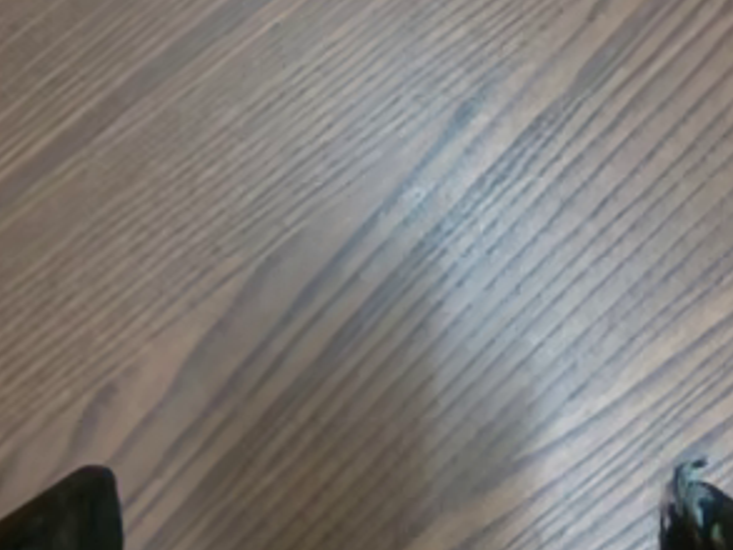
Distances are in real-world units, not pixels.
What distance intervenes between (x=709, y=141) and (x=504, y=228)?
8.9 cm

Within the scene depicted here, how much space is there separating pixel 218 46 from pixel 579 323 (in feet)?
0.597

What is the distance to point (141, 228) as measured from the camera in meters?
0.327

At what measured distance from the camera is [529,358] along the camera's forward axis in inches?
12.30

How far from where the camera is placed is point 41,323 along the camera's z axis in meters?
0.328

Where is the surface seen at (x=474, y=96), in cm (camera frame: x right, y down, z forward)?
(4.3, -7.2, 32.1)

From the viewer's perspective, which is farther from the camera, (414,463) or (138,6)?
(138,6)

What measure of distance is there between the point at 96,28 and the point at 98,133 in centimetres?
4.4

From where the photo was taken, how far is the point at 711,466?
30.5 cm

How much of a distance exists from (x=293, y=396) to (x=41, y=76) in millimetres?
167

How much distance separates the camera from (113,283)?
32.7 cm

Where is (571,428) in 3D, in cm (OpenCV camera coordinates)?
(7.8, 5.8, 30.9)

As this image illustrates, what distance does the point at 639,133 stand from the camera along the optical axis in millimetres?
315

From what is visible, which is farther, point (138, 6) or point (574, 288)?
point (138, 6)

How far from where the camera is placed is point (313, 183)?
323 mm

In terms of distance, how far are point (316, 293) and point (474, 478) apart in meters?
0.093

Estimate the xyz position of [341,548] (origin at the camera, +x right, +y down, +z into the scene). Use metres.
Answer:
(-0.009, 0.103, 0.313)

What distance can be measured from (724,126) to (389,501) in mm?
196

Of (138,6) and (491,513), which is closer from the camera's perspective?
(491,513)

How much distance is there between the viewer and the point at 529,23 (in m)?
0.321

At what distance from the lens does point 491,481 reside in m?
0.310
